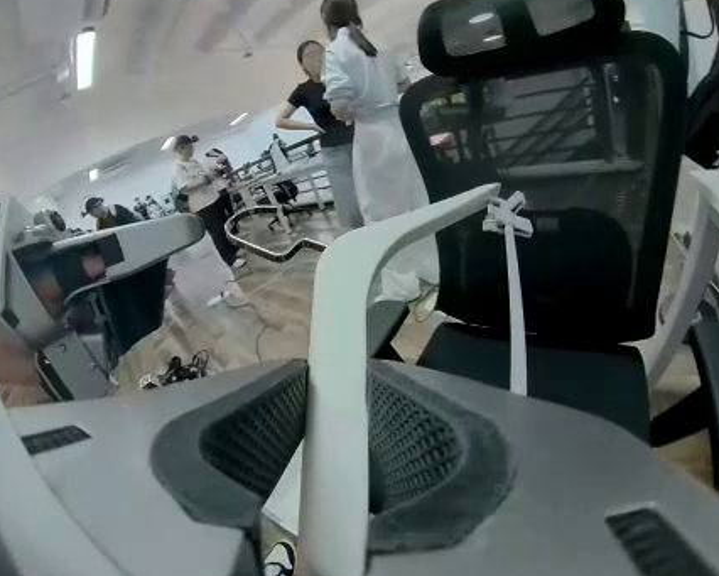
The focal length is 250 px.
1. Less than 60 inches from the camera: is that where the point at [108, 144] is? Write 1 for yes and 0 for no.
0
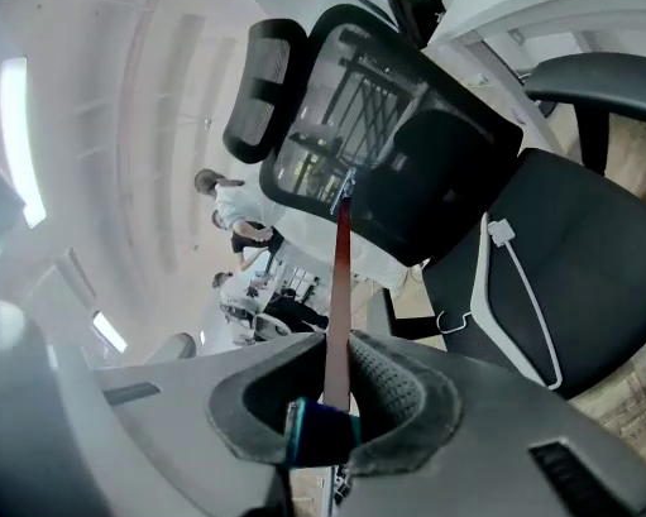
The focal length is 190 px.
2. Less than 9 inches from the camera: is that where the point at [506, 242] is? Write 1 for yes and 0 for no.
0
